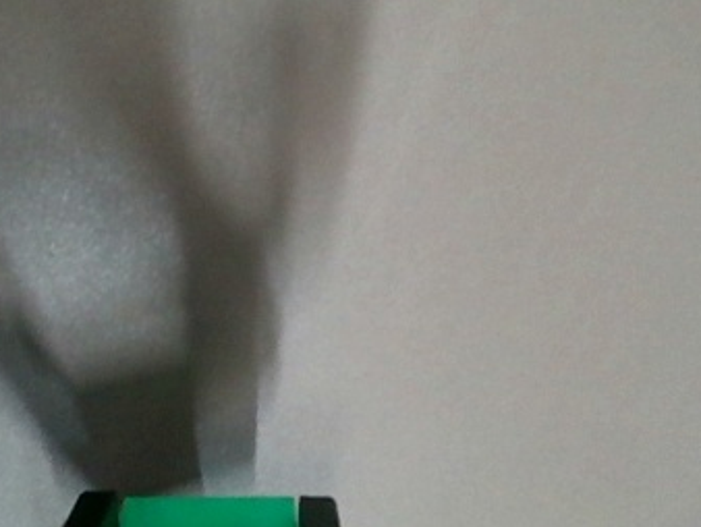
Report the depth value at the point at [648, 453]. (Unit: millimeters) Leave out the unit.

234

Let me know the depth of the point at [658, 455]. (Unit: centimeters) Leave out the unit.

23.7

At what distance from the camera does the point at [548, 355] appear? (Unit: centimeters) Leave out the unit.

19.3

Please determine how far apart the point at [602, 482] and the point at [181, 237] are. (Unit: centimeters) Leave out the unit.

15.4

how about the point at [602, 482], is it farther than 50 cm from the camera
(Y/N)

N

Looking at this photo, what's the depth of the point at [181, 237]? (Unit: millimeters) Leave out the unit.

138

